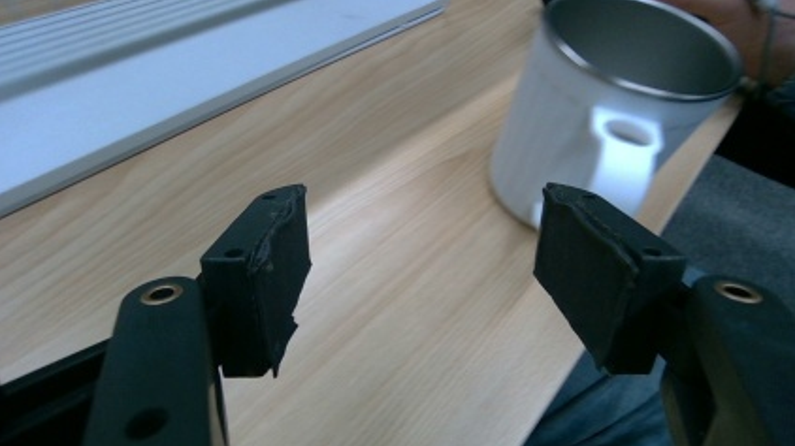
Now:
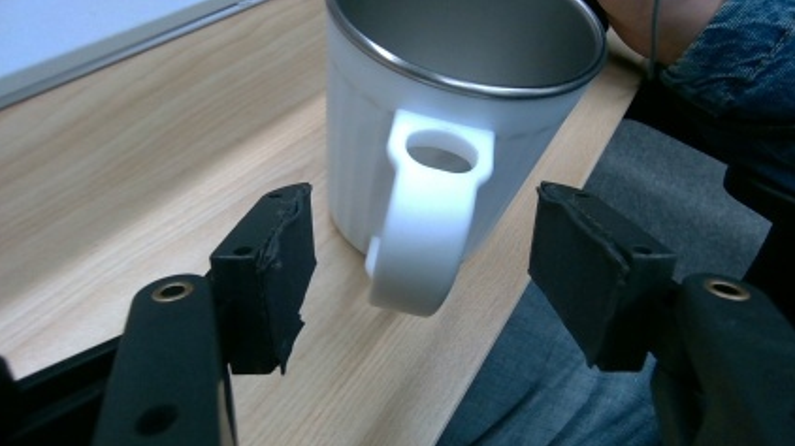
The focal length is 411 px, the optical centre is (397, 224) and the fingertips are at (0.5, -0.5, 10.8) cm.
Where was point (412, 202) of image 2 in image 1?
[611, 165]
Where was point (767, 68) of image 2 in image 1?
out of view
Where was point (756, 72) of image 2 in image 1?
out of view
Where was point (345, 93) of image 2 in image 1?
[548, 94]
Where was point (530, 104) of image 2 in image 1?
[685, 106]
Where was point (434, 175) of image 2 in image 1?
[626, 147]
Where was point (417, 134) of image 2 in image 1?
[609, 122]
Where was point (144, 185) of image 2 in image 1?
[351, 159]
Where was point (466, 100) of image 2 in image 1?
[644, 101]
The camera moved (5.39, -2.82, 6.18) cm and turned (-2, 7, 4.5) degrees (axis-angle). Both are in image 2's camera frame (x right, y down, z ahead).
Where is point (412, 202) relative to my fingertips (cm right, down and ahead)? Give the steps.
In image 1: (611, 165)
Lens distortion: small
Corrected for the turn = (611, 165) rotated by (2, -7, -4.5) degrees = (546, 140)
Parallax in x = 546 - 412 = 134 px
Pixels from centre = 546 - 397 = 149 px
Depth = (focal length * move right - pixels from centre * move ahead) / parallax = (411 * 5.39 - 149 * 6.18) / 134 = (2215.29 - 920.82) / 134 = 1294.47 / 134 = 9.7 cm
Right of the camera = (x - centre x) * depth / focal length = (412 - 397) * 9.7 / 411 = 0.4 cm
Down from the camera = (y - centre y) * depth / focal length = (202 - 224) * 9.7 / 411 = -0.5 cm
Offset = (right, down, depth) - fingertips = (0.4, -0.5, 9.7) - (0.5, -0.5, 10.8) = (-0.1, 0.0, -1.1) cm
Between the fingers? yes
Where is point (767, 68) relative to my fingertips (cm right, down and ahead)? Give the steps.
In image 1: out of view, so can't triangulate
Depth ≈ 22.9 cm
Right of the camera ≈ 20.8 cm
Down from the camera ≈ -8.8 cm
Offset = (right, down, depth) - fingertips = (20.8, -8.8, 22.9) - (0.5, -0.5, 10.8) = (20.3, -8.3, 12.1) cm
Between the fingers? no
